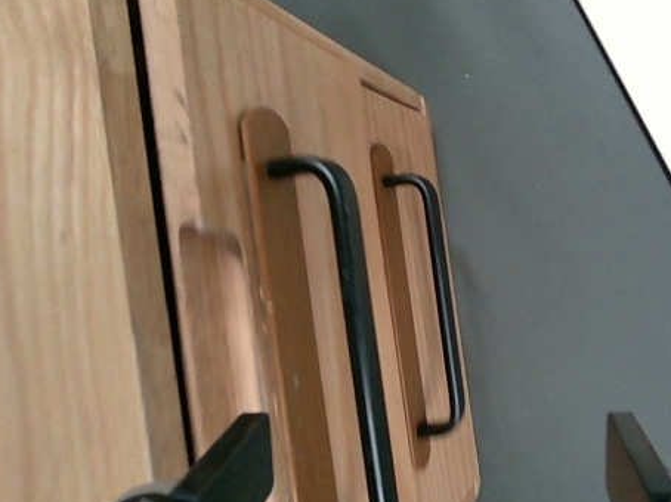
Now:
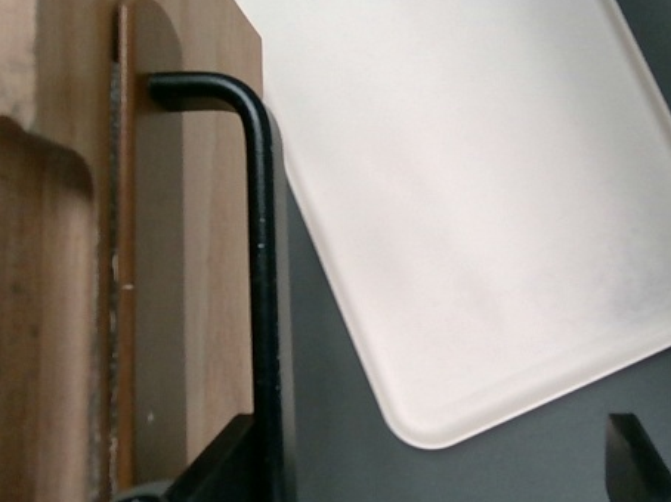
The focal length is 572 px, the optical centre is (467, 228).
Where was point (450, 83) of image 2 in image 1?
out of view
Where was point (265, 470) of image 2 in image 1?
on the gripper
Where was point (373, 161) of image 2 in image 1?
out of view
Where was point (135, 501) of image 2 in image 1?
on the gripper
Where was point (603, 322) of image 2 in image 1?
out of view
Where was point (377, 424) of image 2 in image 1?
out of view
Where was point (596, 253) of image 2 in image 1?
out of view
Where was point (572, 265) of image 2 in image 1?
out of view
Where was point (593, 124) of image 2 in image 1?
out of view
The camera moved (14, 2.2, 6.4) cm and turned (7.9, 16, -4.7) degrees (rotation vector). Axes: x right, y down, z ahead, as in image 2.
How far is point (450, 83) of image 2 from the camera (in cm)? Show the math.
In image 1: out of view, so can't triangulate
Estimated depth ≈ 42.4 cm
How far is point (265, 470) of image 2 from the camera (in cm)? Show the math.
In image 1: it moves with the camera, so can't triangulate
Estimated depth ≈ 13.4 cm
